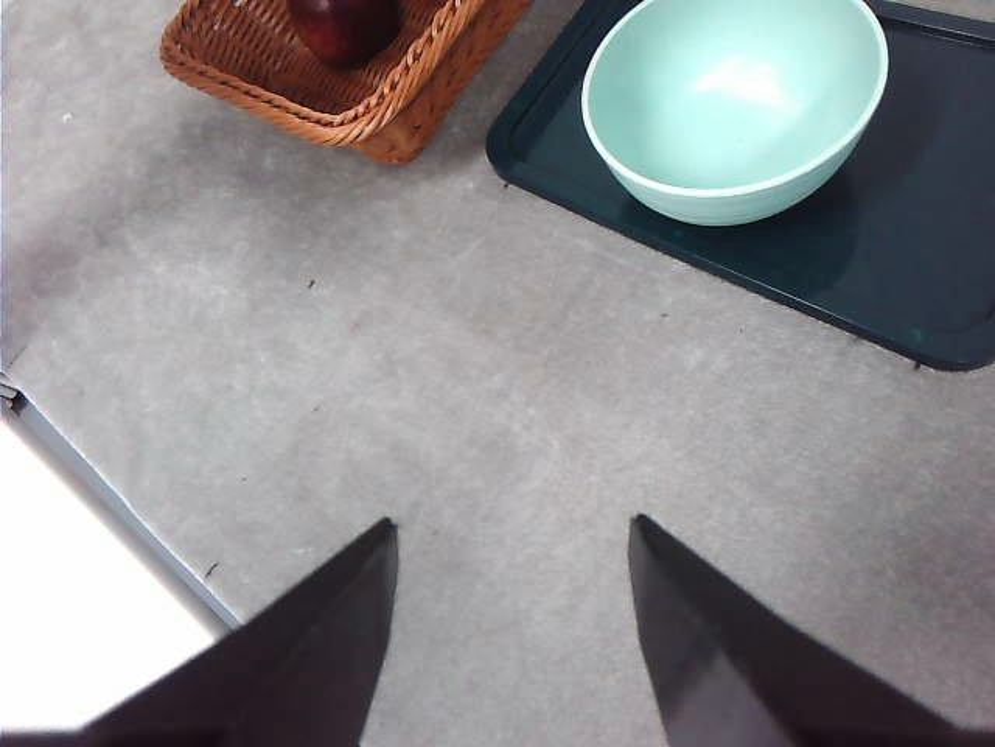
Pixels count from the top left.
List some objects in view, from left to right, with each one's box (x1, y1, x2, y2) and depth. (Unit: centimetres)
1. brown wicker basket: [160, 0, 530, 163]; 44.7 cm
2. black tray: [488, 0, 995, 369]; 29.7 cm
3. mint green bowl: [581, 0, 888, 226]; 34.8 cm

